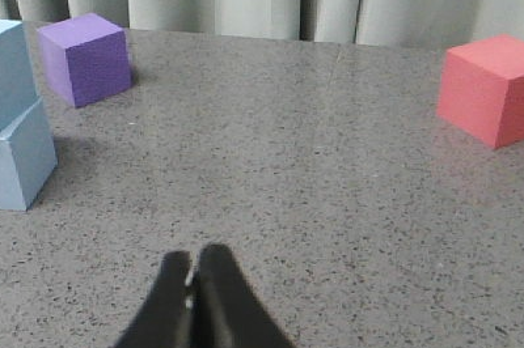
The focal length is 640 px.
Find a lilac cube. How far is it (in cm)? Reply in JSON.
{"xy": [83, 47], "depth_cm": 56.0}
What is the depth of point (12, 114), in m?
0.444
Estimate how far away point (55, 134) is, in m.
0.545
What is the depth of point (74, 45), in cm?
55.4
